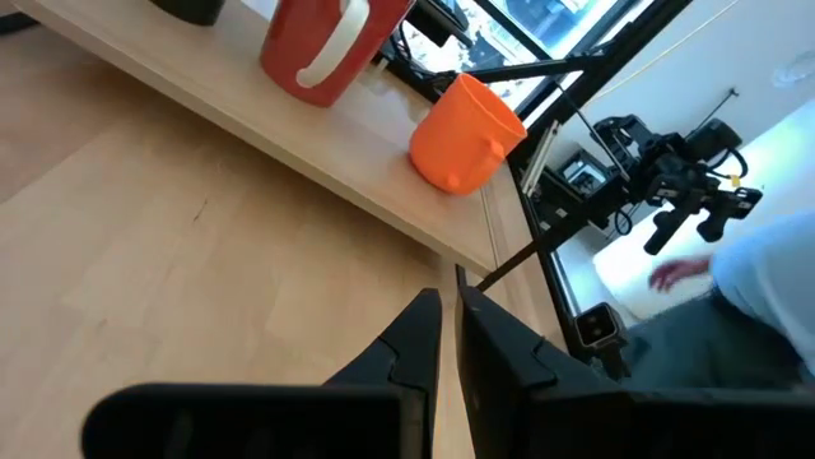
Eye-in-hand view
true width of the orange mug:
11.0 centimetres
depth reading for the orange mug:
38.6 centimetres
